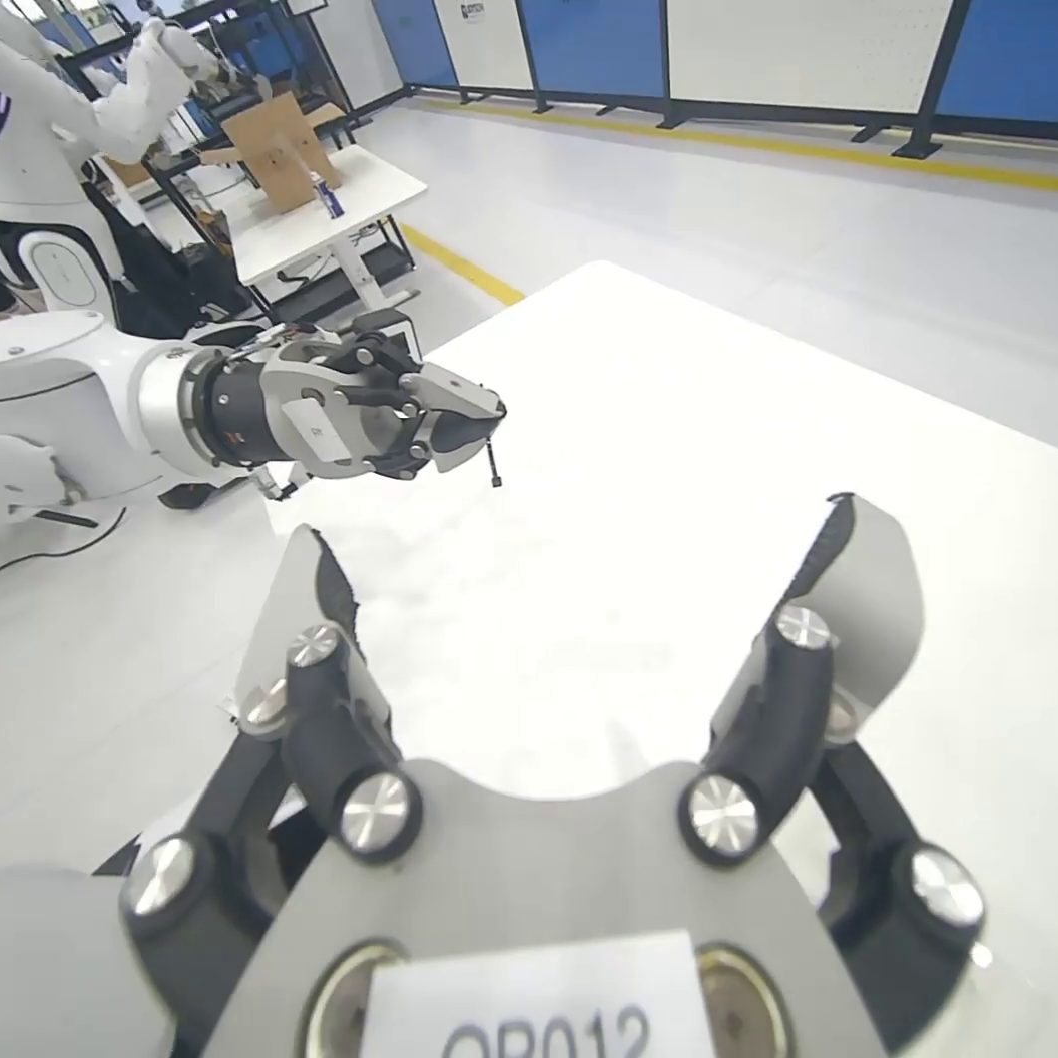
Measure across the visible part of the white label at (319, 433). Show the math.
Actual size ≈ 3.8 cm
Edges: (295, 399), (338, 459)
Size in the image = √((338 - 295)² + (459 - 399)²) = 74 px
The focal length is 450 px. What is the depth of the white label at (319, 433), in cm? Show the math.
Distance from the camera = focal length × actual size / size in the image = 450 × 3.8 / 74 = 23.1 cm
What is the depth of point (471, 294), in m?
2.070
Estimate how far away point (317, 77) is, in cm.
385.1
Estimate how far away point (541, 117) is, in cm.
314.9
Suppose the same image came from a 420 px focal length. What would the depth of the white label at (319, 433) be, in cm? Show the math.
Distance from the camera = focal length × actual size / size in the image = 420 × 3.8 / 74 = 21.6 cm
